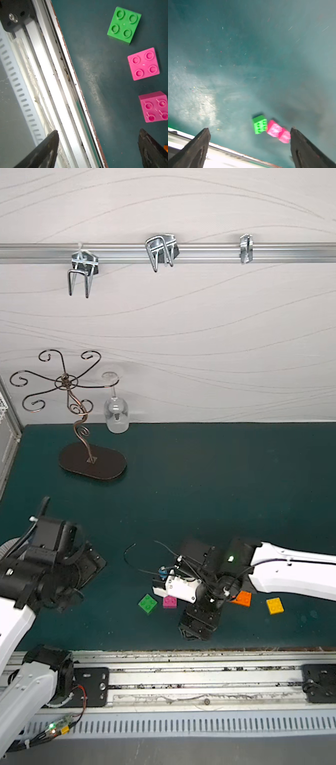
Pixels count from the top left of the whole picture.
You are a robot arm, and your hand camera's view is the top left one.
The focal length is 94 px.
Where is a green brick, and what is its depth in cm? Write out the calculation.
Pixel: (124, 25)
Edge pixels: (111, 20), (135, 29)
Size in pixels = sqrt((135 - 111)^2 + (29 - 20)^2) = 26 px
True size ≈ 3.2 cm
Depth = focal length * true size / size in pixels = 94 * 3.2 / 26 = 11.6 cm
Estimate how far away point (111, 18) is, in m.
0.141
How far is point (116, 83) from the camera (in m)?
0.152
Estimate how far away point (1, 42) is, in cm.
19.2
